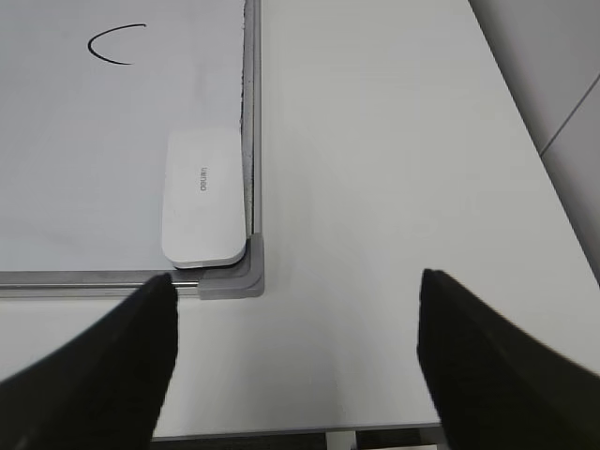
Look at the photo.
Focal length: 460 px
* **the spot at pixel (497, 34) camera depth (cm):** 55
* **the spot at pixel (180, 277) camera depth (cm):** 33
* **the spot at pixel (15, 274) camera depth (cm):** 33
